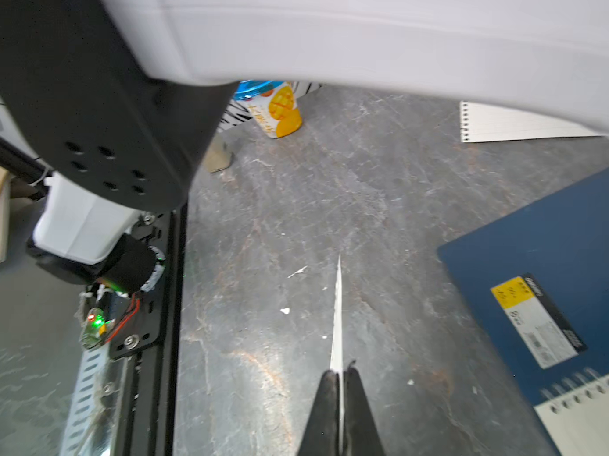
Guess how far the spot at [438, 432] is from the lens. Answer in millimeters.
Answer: 236 mm
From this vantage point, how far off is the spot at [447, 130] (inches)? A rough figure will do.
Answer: 15 in
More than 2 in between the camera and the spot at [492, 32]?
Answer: Yes
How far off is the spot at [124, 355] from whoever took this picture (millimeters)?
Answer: 389 mm
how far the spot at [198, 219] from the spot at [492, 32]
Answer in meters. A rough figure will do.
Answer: 0.46 m
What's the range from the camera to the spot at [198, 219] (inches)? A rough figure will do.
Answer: 19 in
